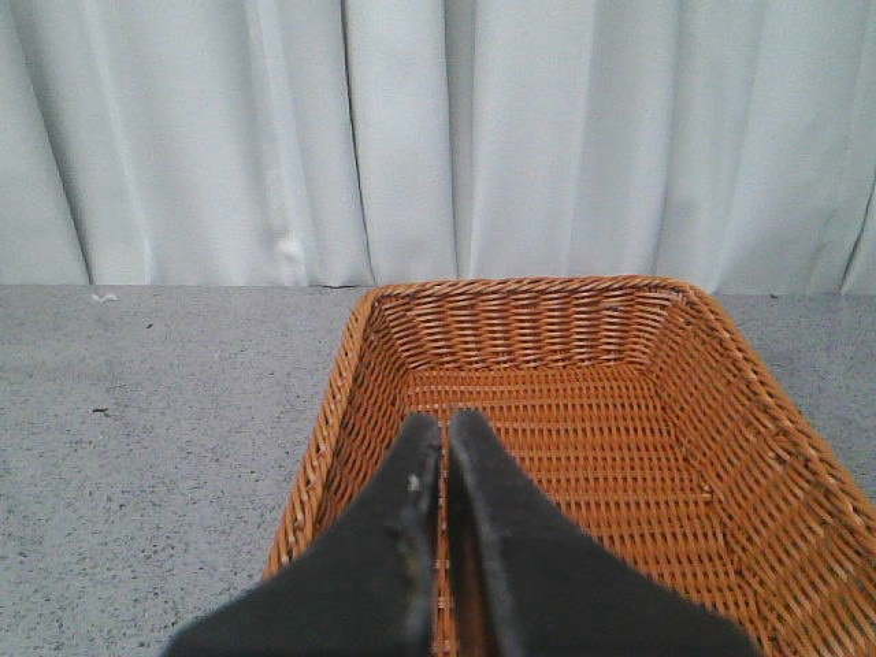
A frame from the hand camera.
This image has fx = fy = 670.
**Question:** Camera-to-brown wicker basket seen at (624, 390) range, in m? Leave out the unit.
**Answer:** 0.455

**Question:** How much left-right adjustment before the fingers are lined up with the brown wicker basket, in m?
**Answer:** right 0.130

